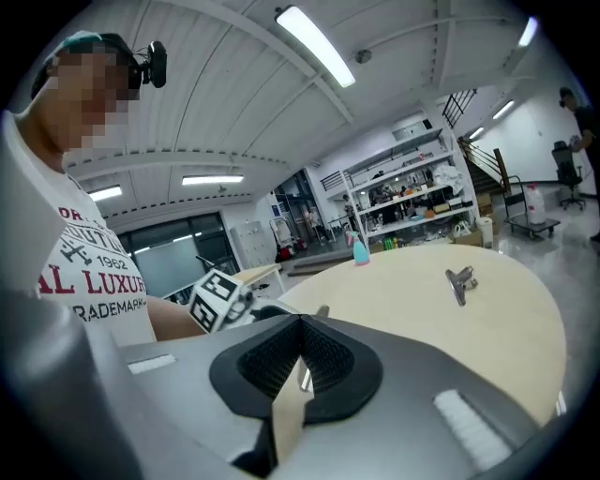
Is the camera closer to pixel (258, 275) than to pixel (426, 305)? (Y/N)
N
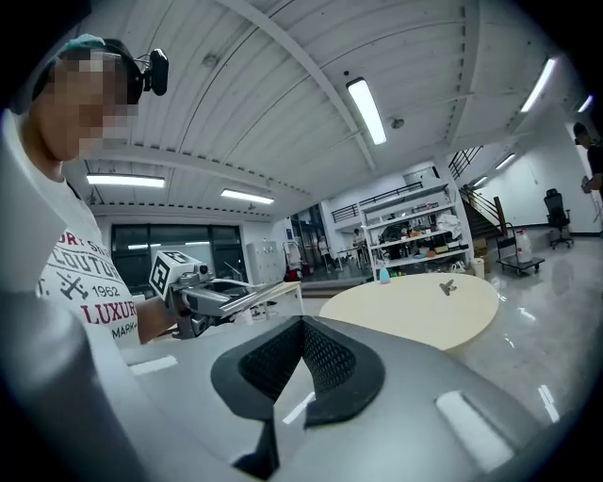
Is the camera closer to pixel (260, 133) than to pixel (363, 156)? (Y/N)
Y
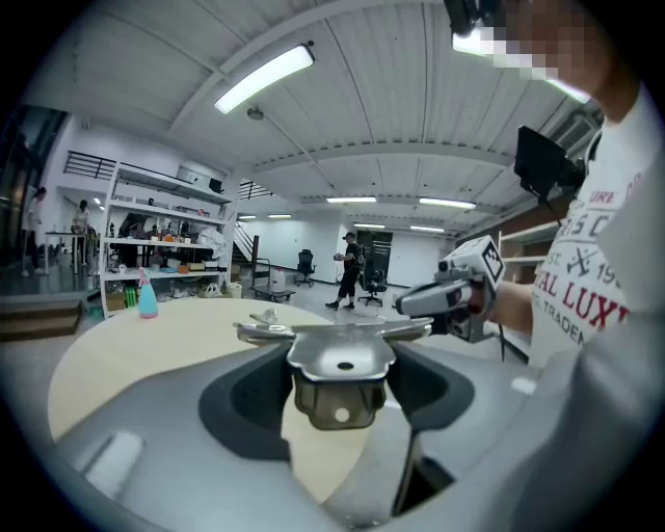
Is the camera closer to pixel (265, 320) than to pixel (302, 170)? (Y/N)
Y
